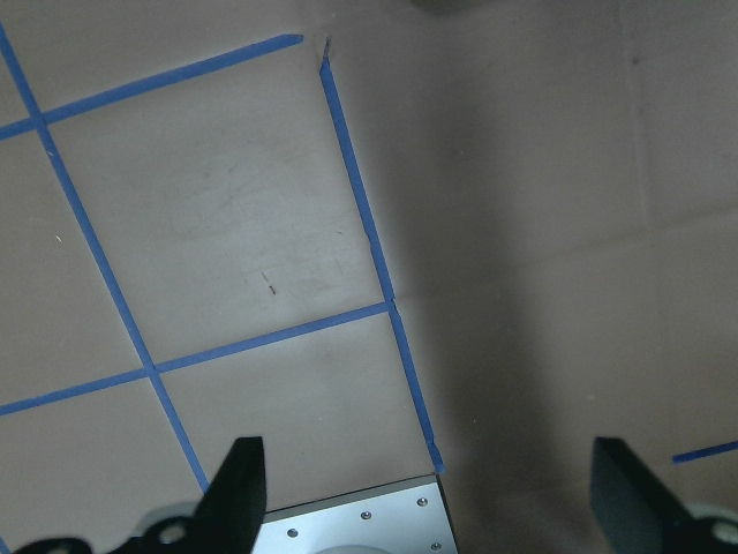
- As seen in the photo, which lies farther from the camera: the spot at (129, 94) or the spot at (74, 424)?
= spot at (74, 424)
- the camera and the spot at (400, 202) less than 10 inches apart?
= no
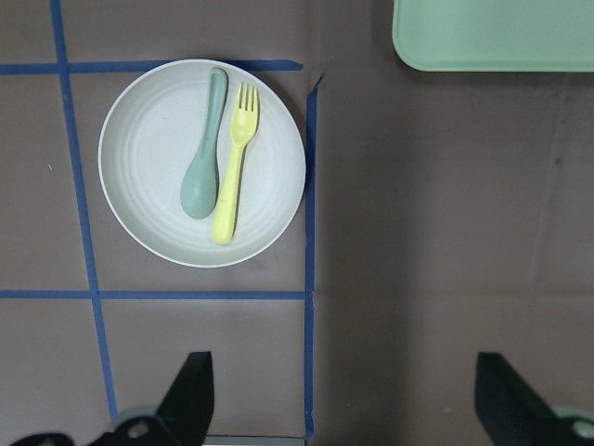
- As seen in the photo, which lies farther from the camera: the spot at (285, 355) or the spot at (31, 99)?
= spot at (285, 355)
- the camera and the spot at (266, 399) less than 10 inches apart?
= no
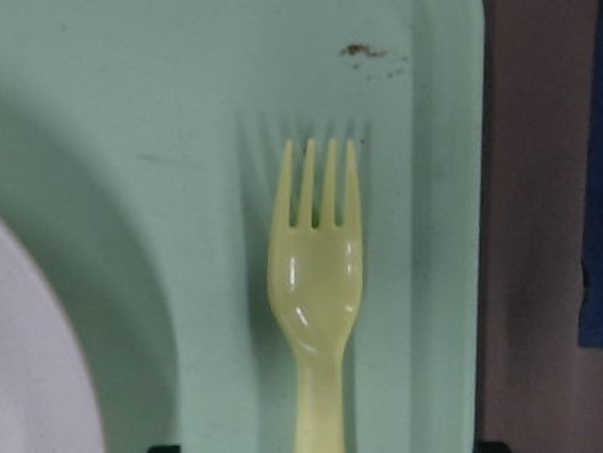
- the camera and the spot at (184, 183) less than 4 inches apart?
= no
